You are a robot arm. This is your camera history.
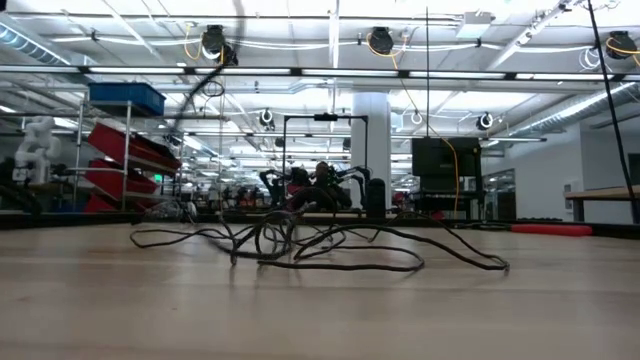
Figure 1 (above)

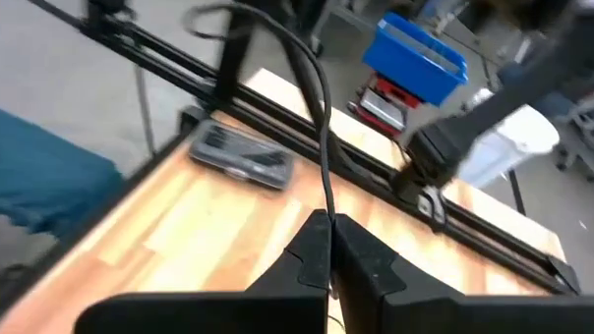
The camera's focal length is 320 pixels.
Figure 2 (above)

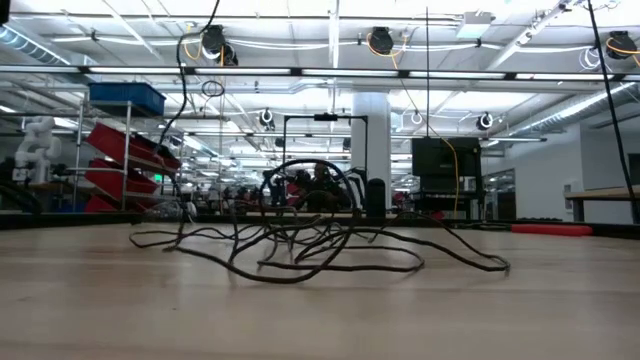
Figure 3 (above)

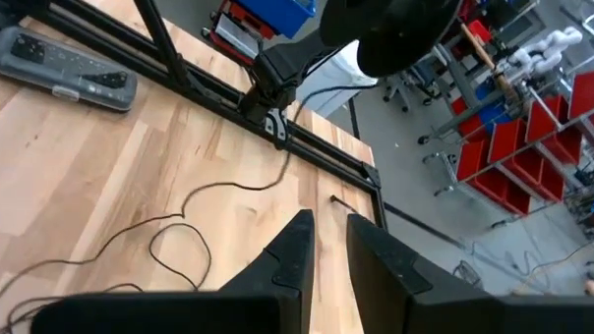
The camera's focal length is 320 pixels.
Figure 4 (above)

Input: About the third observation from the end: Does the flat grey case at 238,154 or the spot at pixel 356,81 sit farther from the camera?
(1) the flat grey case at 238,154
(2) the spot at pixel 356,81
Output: (2)
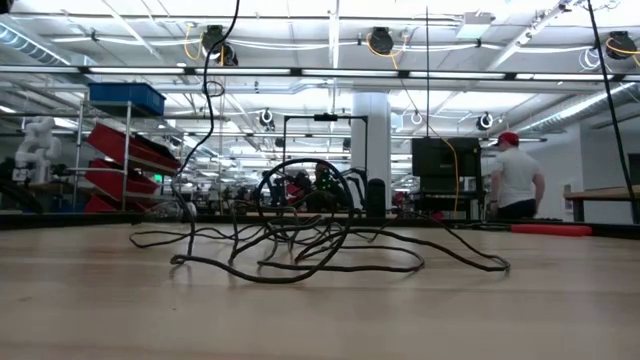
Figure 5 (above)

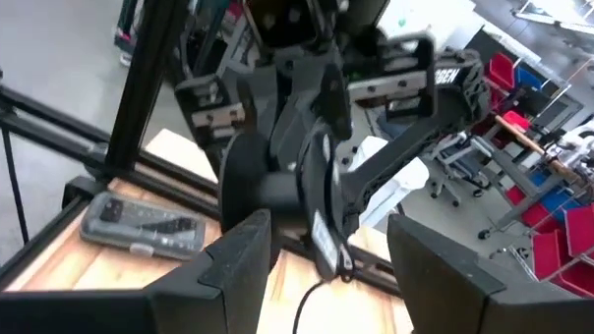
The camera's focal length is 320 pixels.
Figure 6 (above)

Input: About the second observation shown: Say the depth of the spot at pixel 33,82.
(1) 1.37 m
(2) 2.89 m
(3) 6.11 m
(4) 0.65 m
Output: (1)
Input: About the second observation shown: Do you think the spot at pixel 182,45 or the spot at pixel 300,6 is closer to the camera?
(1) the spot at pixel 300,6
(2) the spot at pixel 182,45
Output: (2)
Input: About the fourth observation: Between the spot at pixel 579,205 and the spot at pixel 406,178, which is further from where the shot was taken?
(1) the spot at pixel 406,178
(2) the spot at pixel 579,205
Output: (2)
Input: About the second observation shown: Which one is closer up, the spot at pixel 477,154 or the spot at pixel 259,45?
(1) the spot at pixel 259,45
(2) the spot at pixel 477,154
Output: (2)
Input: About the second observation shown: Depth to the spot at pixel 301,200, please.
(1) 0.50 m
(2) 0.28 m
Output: (1)
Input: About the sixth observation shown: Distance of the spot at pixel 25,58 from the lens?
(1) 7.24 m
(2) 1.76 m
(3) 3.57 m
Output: (2)
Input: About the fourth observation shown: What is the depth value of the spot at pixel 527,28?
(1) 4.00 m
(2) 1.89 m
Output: (1)
